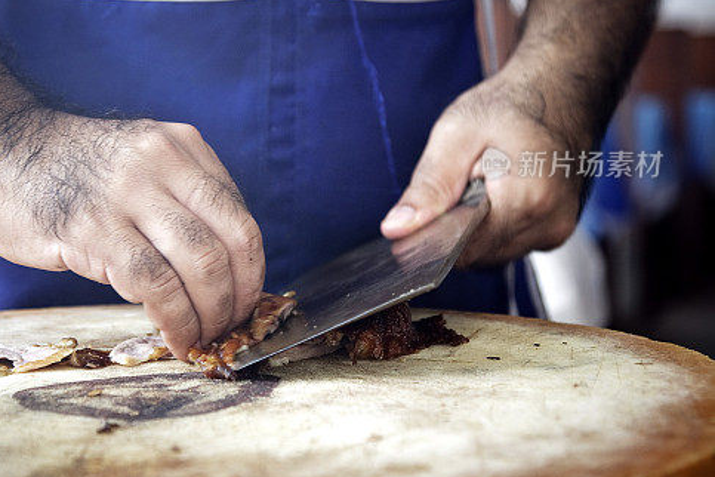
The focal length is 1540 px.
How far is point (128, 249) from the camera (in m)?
0.856
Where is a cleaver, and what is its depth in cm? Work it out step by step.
Pixel: (375, 277)
Edge pixels: (230, 366), (487, 209)
Apparent size = √((487 - 230)² + (366 - 209)²) = 301 px
Physical size ≈ 18.0 cm
Depth = focal length · physical size / apparent size = 1540 · 18.0 / 301 = 92.1 cm
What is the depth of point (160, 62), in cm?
101.7
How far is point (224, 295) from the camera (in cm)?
86.6
